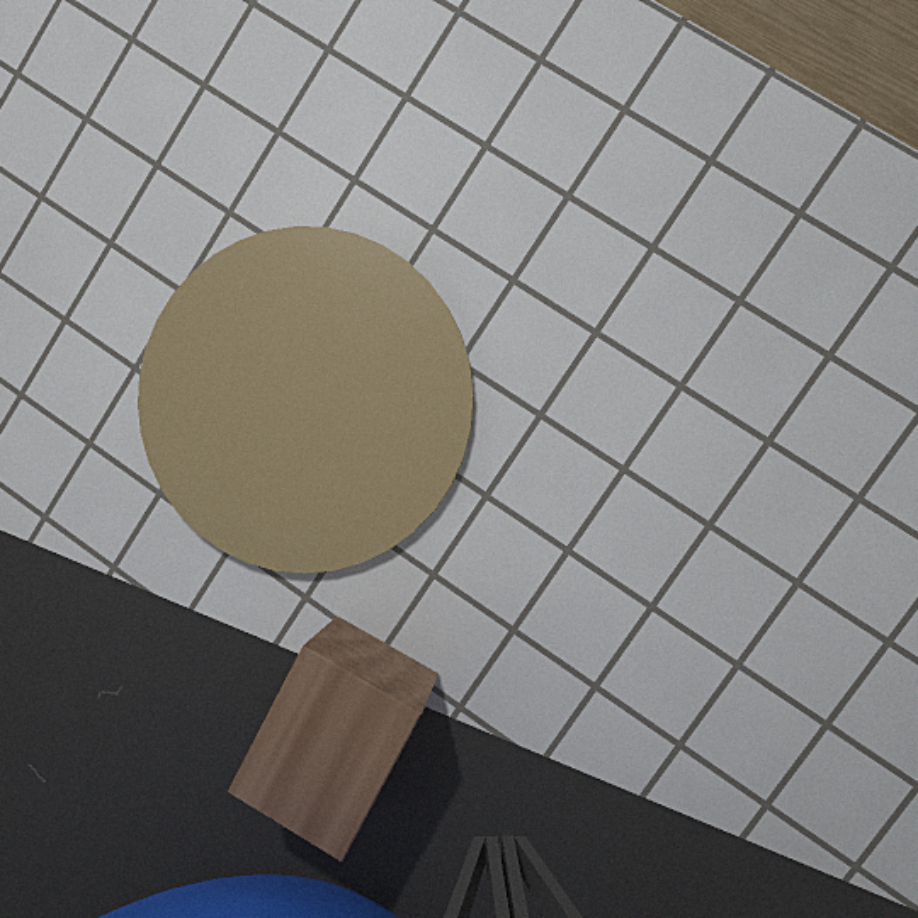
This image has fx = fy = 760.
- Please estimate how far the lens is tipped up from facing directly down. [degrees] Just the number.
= 6
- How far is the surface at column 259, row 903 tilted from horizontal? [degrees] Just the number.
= 75
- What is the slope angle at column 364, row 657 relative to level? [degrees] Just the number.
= 90
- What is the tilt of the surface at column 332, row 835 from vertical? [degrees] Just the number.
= 90
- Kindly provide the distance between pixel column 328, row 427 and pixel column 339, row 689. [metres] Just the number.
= 0.076
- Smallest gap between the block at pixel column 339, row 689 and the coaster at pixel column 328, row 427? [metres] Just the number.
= 0.014
